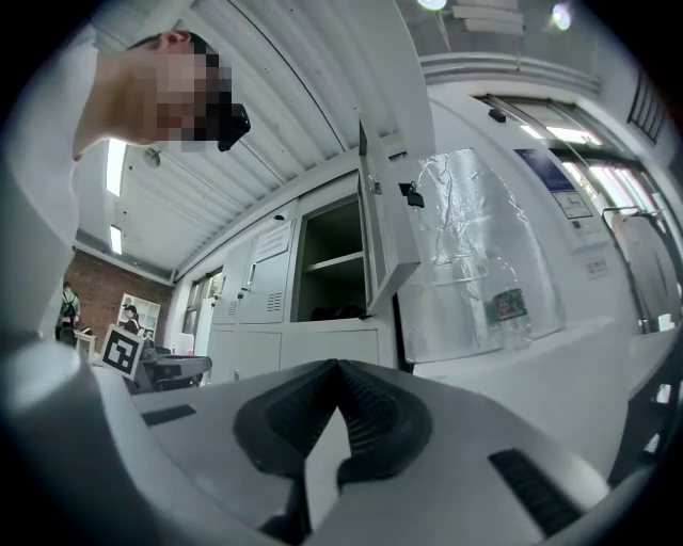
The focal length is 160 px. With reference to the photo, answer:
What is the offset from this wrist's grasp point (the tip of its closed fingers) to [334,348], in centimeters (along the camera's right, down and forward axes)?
(-1.1, 12.0, 26.5)

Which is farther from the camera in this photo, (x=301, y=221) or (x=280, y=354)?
(x=301, y=221)

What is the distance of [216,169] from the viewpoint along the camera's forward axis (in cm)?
121.7

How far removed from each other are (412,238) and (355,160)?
1420 millimetres

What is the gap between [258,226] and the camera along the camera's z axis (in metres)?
1.73

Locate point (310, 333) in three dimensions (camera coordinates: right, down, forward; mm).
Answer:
(-85, 152, 417)

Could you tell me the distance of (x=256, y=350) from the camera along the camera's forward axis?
0.48m

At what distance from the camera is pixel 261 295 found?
1.851 ft

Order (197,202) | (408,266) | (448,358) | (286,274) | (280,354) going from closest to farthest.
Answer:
1. (408,266)
2. (448,358)
3. (280,354)
4. (286,274)
5. (197,202)

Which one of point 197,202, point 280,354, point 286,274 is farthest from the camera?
point 197,202

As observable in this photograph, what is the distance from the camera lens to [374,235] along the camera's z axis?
276mm

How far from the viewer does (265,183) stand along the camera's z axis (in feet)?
4.95

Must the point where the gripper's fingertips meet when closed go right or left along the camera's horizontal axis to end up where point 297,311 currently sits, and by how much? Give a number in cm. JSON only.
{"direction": "left", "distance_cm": 13.4}

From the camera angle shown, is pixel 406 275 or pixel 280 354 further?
pixel 280 354

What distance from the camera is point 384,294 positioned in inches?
8.24

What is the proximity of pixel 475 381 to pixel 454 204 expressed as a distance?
18.83 inches

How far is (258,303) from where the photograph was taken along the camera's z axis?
0.56 metres

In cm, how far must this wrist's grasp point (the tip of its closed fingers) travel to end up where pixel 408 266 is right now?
9.6

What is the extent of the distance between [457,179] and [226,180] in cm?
200.7

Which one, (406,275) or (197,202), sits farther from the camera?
(197,202)

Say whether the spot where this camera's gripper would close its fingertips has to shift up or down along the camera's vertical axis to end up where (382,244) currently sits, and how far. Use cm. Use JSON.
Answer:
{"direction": "up", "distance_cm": 10.6}

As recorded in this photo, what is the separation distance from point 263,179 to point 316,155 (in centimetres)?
62.3

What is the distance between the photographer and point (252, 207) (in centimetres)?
173.9

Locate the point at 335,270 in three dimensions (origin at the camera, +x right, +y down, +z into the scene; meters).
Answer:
(-0.022, -0.023, 0.576)

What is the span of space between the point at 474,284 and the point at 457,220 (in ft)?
0.64

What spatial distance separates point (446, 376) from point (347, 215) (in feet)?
1.92

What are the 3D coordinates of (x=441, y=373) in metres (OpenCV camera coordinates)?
(0.163, 0.160, 0.217)
